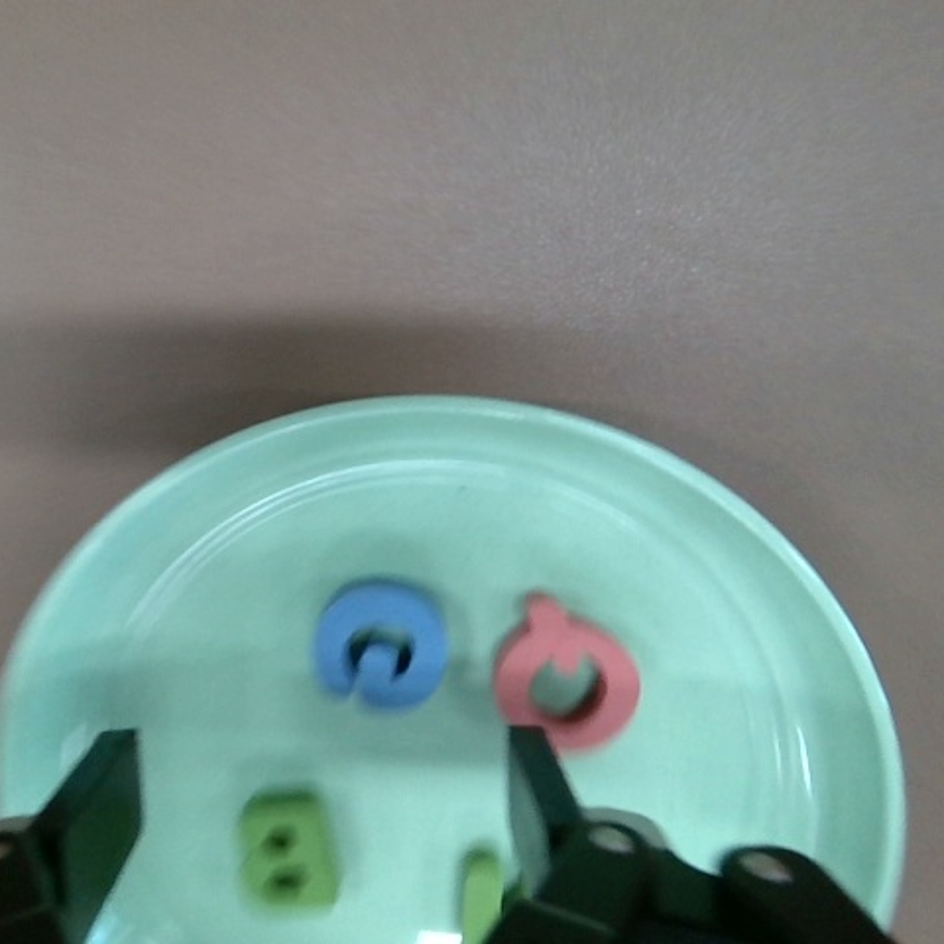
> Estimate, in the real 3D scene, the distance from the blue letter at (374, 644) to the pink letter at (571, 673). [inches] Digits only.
1.8
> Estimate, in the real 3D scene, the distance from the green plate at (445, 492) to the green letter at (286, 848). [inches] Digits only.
3.9
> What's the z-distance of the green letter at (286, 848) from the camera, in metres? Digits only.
0.189
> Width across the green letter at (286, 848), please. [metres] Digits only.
0.023
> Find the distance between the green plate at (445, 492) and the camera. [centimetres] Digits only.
17.0
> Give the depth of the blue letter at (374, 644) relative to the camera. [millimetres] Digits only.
180
